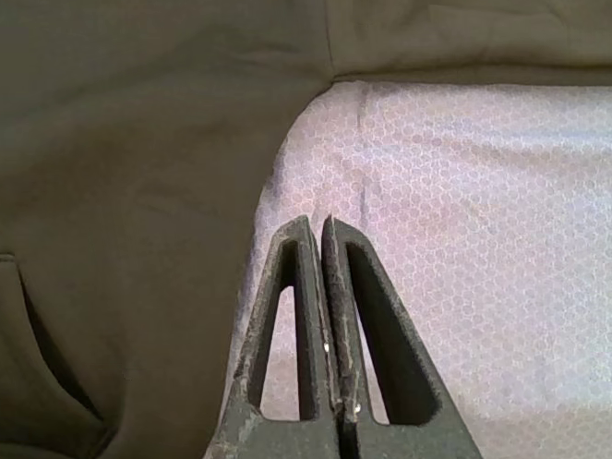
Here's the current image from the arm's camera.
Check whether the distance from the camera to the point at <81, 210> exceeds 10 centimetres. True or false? true
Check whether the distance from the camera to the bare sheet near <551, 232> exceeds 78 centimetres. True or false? false
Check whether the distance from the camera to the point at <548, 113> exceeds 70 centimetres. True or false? false
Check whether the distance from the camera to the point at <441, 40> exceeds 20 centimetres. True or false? true
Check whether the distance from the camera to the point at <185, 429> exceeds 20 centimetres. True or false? true
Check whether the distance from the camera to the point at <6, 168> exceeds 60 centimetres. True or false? false
